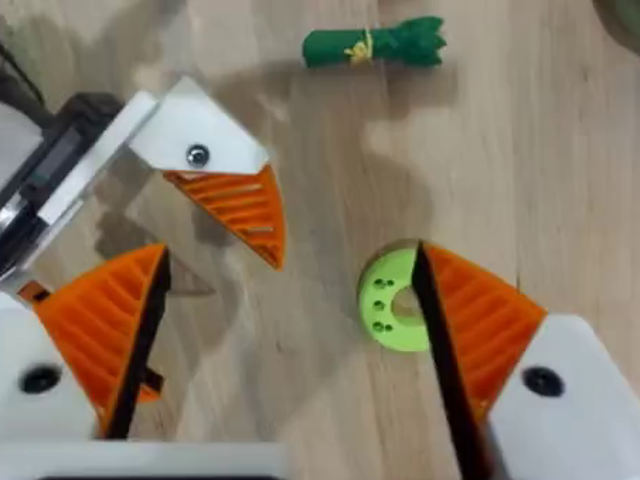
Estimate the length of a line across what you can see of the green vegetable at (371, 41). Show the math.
Physical span ≈ 9.7 cm
Edges: (303, 41), (445, 41)
Span in pixels = 445 − 303 = 142 px
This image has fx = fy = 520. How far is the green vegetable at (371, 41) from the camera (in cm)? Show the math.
Distance = focal length × physical span / span in pixels = 520 × 9.7 / 142 = 35.5 cm
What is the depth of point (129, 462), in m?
0.09
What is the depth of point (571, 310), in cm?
44.6
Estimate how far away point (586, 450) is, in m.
0.10
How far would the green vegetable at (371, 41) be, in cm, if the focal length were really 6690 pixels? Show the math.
Distance = focal length × physical span / span in pixels = 6690 × 9.7 / 142 = 457.0 cm
